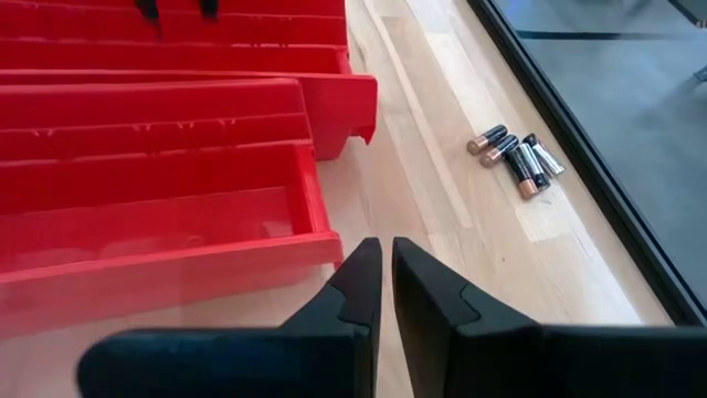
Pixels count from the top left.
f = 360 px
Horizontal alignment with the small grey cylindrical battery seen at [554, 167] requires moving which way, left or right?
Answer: right
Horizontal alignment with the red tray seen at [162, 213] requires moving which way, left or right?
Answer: left
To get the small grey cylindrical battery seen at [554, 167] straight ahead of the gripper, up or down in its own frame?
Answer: down
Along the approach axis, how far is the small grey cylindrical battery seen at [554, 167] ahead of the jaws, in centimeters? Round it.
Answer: about 24 centimeters
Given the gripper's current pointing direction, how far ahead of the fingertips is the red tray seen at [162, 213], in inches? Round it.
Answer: about 5 inches
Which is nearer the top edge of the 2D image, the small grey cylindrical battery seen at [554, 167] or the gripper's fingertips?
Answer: the small grey cylindrical battery seen at [554, 167]
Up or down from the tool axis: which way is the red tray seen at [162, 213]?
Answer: down
